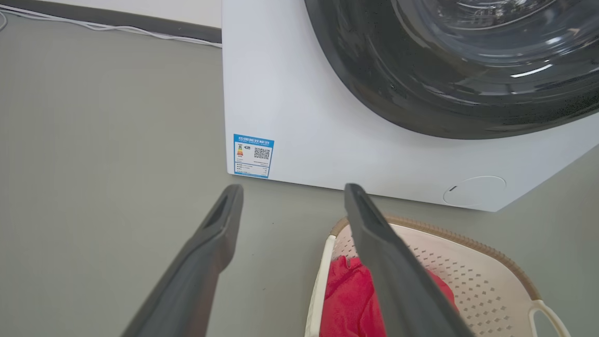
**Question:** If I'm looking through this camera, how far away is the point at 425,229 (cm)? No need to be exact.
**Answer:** About 37 cm.

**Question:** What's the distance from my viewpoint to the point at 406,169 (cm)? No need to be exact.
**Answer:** Maybe 44 cm.

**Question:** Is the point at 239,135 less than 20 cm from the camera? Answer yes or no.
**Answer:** no

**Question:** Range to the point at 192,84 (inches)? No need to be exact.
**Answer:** 26 in from the camera.

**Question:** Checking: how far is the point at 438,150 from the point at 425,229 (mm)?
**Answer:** Around 126 mm.

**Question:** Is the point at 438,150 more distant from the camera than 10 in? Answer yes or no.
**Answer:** yes

